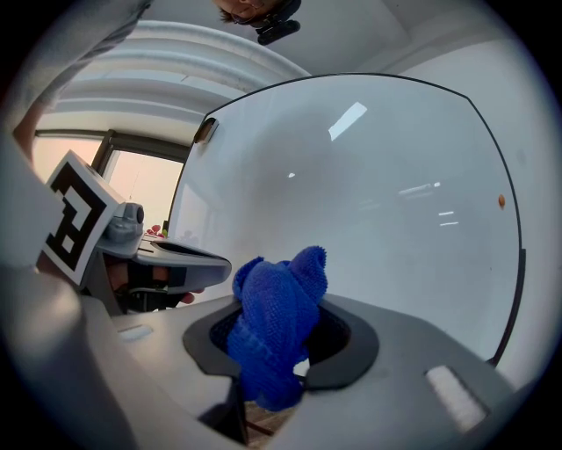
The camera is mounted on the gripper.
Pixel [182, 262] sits 4 inches from the camera.
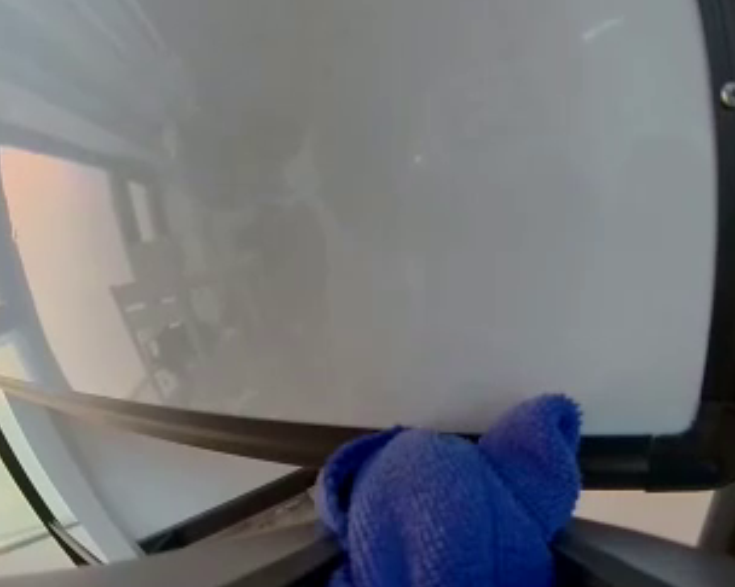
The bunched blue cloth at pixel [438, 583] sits 2 inches from the camera.
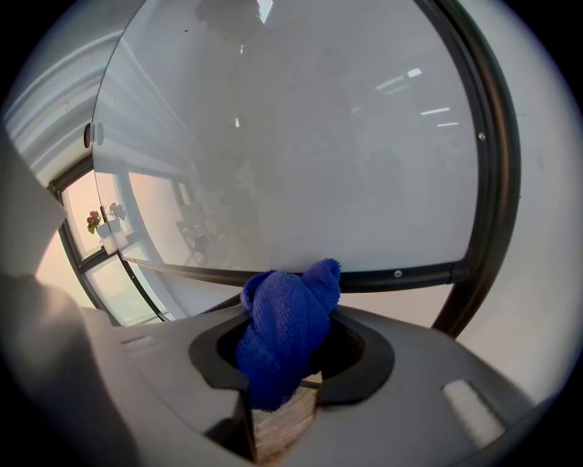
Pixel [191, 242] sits 6 inches from the camera.
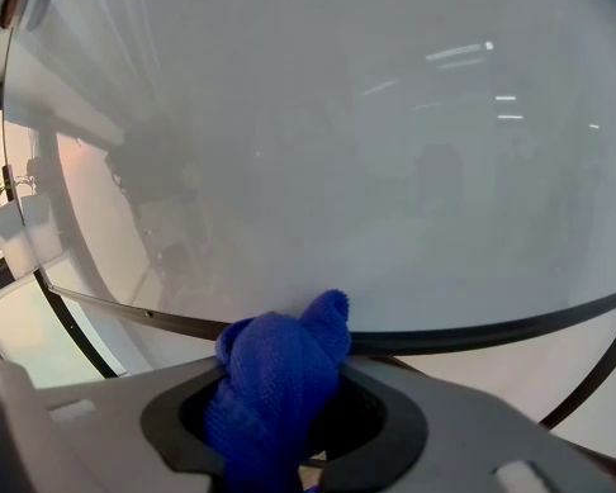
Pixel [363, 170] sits 3 inches from the camera.
